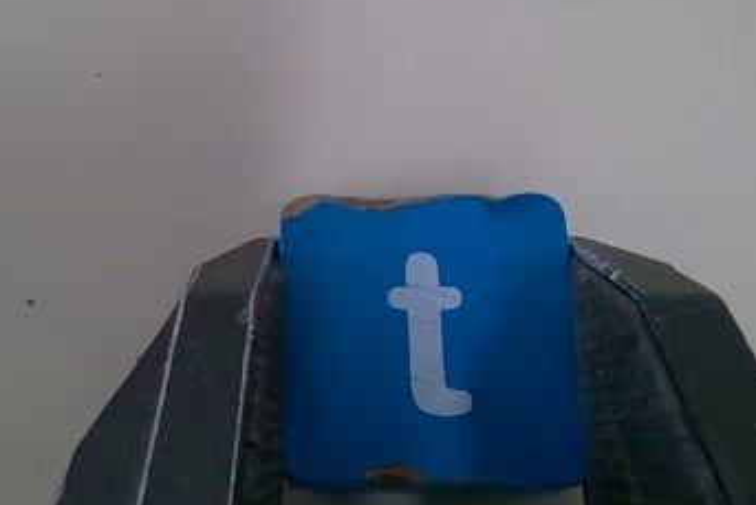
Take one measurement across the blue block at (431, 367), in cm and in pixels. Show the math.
True size ≈ 3.1 cm
Opposite edges: (428, 201), (434, 488)
Size in pixels = √((434 − 428)² + (488 − 201)²) = 287 px
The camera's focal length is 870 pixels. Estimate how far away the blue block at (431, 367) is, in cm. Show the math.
Depth = focal length × true size / size in pixels = 870 × 3.1 / 287 = 9.4 cm
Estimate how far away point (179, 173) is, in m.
0.117
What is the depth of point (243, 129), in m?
0.120
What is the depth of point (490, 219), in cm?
9.8
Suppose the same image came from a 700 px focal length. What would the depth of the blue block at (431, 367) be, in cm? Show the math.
Depth = focal length × true size / size in pixels = 700 × 3.1 / 287 = 7.6 cm
